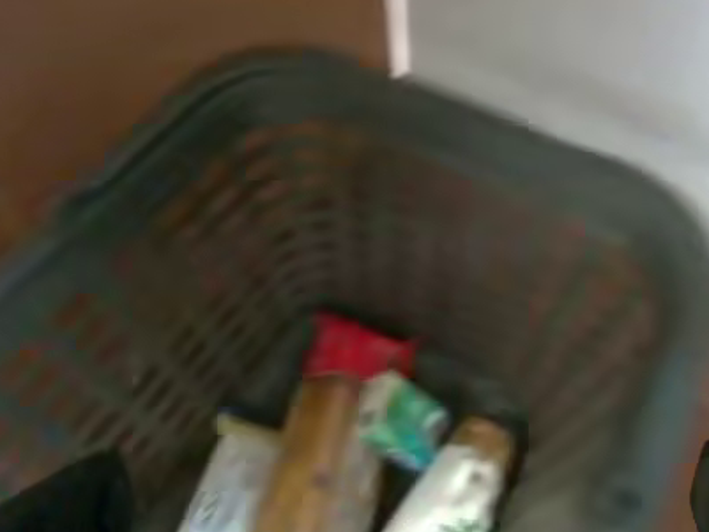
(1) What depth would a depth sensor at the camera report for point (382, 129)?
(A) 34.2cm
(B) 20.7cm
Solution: (A)
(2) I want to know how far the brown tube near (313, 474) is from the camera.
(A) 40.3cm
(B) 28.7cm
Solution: (A)
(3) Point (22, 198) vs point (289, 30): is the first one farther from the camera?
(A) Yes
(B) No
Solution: (B)
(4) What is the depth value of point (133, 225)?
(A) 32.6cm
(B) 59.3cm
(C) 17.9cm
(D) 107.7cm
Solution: (A)
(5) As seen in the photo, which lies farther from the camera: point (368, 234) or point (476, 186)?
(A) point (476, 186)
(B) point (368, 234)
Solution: (B)
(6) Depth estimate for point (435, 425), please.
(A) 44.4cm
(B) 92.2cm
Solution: (A)
